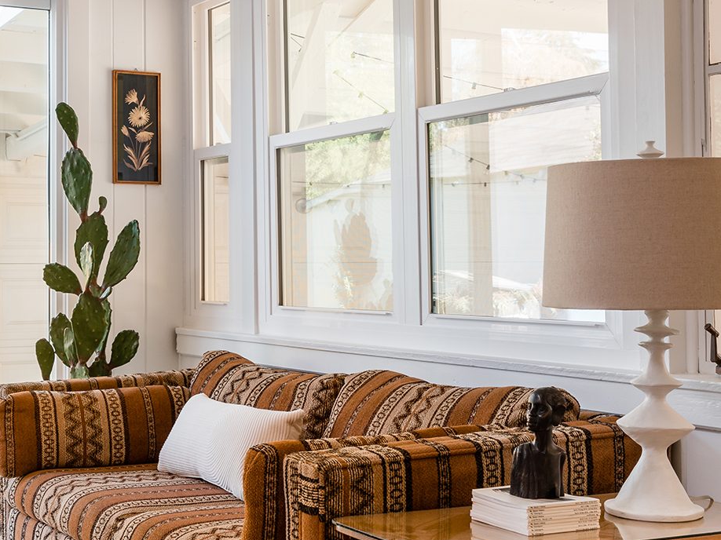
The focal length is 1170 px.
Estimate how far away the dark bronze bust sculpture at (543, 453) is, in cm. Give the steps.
Edge pixels: (543, 387), (535, 498)
Physical size ≈ 20.3 cm
Apparent size = √((543 - 535)² + (498 - 387)²) = 111 px
Distance = focal length × physical size / apparent size = 1170 × 20.3 / 111 = 214.0 cm
